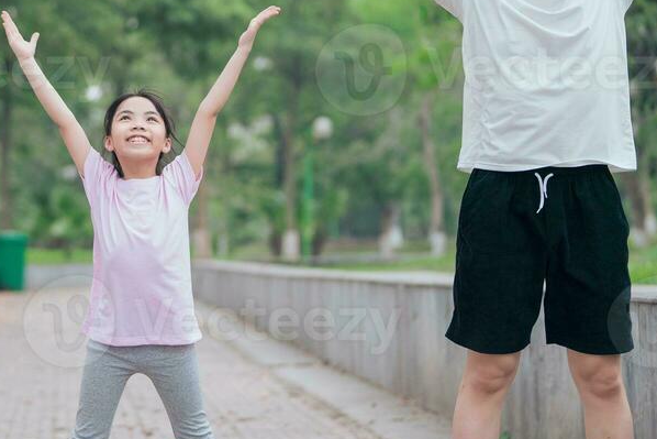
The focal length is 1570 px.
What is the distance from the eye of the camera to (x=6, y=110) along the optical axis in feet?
131

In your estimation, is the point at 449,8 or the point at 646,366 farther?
the point at 646,366

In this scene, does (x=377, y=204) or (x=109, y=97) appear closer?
(x=109, y=97)

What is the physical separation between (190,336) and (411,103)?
52103 millimetres

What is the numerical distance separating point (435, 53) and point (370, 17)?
68.4 feet

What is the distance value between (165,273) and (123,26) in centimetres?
2745

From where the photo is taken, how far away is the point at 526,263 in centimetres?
500

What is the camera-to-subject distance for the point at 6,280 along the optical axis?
1402 inches

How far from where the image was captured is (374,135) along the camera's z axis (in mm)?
61168

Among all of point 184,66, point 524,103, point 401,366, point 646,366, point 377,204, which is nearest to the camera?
point 524,103

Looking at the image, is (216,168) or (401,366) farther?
(216,168)

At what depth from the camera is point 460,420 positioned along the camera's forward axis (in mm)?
5167

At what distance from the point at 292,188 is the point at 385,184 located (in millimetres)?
12915

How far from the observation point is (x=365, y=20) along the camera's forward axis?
175 ft

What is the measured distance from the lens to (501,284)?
5.00 meters

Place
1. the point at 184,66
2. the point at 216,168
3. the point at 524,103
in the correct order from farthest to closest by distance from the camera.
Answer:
1. the point at 216,168
2. the point at 184,66
3. the point at 524,103

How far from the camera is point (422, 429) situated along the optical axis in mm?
9491

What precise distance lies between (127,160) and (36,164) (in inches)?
2276

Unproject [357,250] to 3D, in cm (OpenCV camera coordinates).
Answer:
(119, 127, 6680)

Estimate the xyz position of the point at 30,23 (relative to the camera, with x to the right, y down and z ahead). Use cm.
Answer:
(-487, -319, 2532)

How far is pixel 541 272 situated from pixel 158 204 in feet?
4.08

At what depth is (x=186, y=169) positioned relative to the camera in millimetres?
5314

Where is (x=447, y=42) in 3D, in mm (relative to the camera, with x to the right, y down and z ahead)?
(2375, -3544, 31754)
